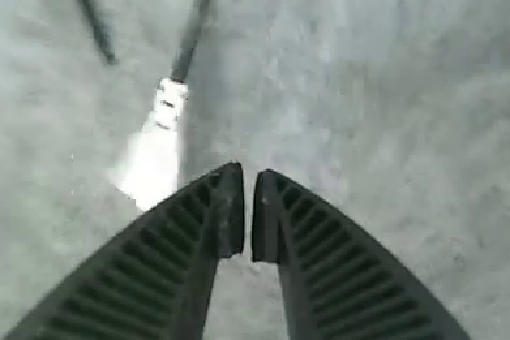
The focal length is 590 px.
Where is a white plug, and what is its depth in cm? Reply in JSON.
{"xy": [146, 175], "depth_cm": 20.7}
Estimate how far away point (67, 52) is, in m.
0.193
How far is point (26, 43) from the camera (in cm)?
19.1
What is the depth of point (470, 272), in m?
0.236
